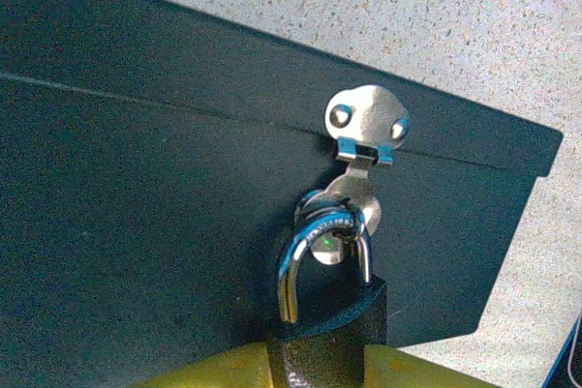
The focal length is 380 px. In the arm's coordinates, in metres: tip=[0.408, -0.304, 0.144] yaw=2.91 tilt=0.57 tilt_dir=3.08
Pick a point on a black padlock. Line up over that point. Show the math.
Black padlock: at (326, 328)
Spot straight below the gripper: (314, 364)
Gap right in the picture ≈ -0.002 m
Gap up in the picture ≈ 0.016 m
Picture right, in the arm's axes = (cos(yaw), sin(yaw)) = (cos(2.91), sin(2.91)) = (-0.973, 0.230)
Picture up, in the arm's axes = (-sin(yaw), cos(yaw)) = (-0.230, -0.973)
Move = gap right * picture right + gap up * picture up = -0.002 * (-0.973, 0.230) + 0.016 * (-0.230, -0.973) = (-0.002, -0.016) m
Target = tip + move = (0.408, -0.304) + (-0.002, -0.016) = (0.406, -0.320) m
Distance to move = sqrt((-0.002)^2 + (-0.016)^2) = 0.016 m
Lined up to begin with (within 0.02 m)? 0.016 < 0.02, so yes
